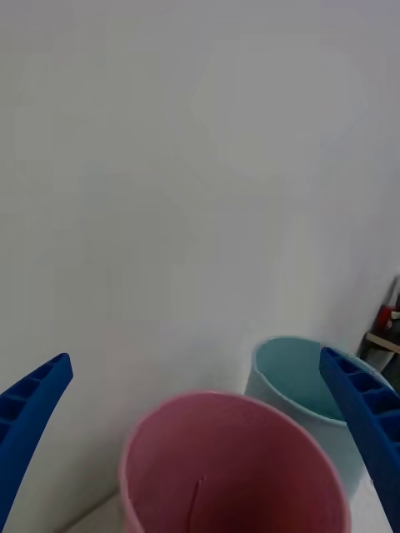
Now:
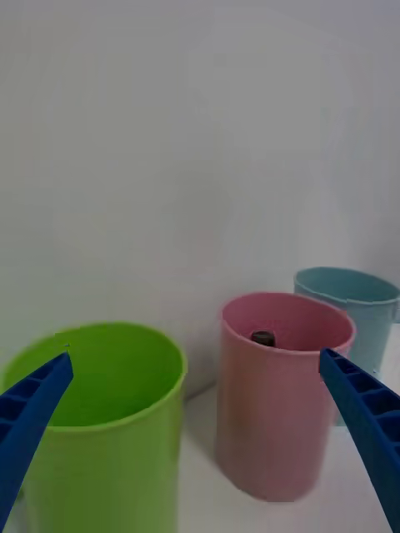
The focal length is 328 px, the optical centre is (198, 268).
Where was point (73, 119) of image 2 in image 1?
out of view
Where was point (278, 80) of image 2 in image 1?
[265, 71]
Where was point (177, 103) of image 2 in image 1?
[88, 68]
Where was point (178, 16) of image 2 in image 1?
out of view
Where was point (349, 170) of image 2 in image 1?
[332, 206]
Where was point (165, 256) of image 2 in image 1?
[48, 328]
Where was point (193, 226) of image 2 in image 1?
[106, 277]
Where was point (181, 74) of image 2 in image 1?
[99, 14]
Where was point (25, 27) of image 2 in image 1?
out of view
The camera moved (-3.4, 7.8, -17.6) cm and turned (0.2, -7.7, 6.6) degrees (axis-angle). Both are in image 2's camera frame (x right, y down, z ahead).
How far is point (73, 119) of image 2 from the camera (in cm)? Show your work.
In image 1: out of view, so can't triangulate
Estimated depth: about 33.1 cm
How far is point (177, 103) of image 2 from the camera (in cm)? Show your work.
In image 1: (88, 68)
Lens distortion: small
Corrected for the turn = (88, 68) rotated by (-0.2, 7.7, -6.6) degrees = (114, 88)
Parallax in x = 114 - 177 = -63 px
Pixels from centre = 114 - 198 = -84 px
Depth = (focal length * move right - pixels from centre * move ahead) / parallax = (328 * (-3.4) - (-84) * (-17.6)) / (-63) = (-1115.2 - 1478.4) / (-63) = -2593.6 / (-63) = 41.2 cm
